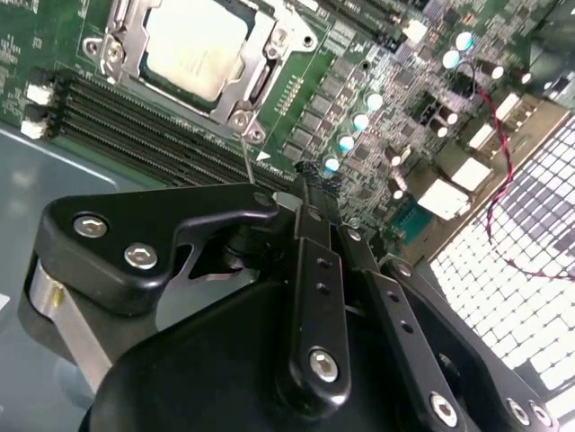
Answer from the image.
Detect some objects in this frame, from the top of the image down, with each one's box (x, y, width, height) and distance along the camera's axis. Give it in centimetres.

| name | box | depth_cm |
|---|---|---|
| green motherboard | [0, 0, 556, 241] | 18.3 |
| white metal mesh | [431, 118, 144, 274] | 13.8 |

